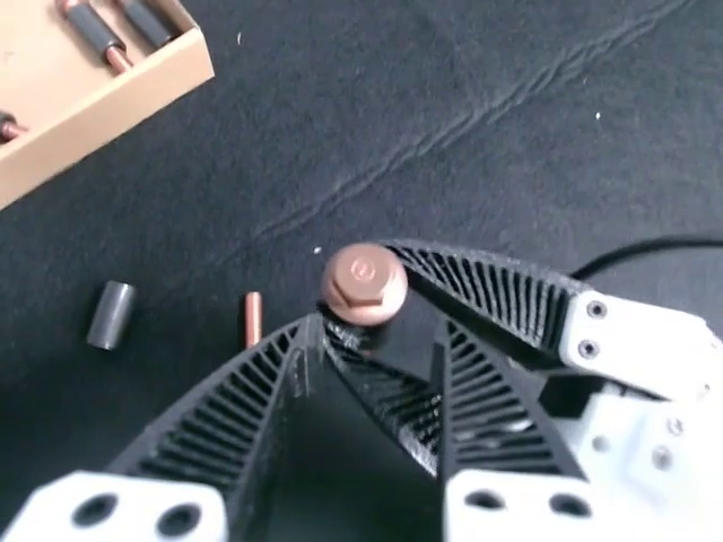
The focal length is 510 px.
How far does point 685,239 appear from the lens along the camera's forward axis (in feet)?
1.048

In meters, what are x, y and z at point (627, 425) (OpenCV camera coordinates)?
(0.075, 0.044, 0.141)

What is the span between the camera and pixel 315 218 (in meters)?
0.306

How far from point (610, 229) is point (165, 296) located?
271 millimetres

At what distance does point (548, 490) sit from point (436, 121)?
0.279m

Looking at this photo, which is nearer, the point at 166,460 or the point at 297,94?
the point at 166,460

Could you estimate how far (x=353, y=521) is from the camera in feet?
0.897

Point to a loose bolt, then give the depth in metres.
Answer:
(251, 320), 0.284 metres

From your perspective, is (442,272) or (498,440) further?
(442,272)

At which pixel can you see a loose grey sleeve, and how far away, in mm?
(111, 315), 272 mm

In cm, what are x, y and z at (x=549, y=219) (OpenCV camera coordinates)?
(12.3, -2.9, 32.1)

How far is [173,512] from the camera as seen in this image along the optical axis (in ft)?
0.233

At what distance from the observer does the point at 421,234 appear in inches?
12.17

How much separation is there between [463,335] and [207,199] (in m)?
0.221

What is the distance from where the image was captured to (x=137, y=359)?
0.281 meters

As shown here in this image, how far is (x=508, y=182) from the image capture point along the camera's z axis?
323mm

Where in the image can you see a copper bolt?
(364, 283)

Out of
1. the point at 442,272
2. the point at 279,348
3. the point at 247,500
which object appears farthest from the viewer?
the point at 442,272

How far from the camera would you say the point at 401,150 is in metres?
0.320

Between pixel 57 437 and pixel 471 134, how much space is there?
29.3cm
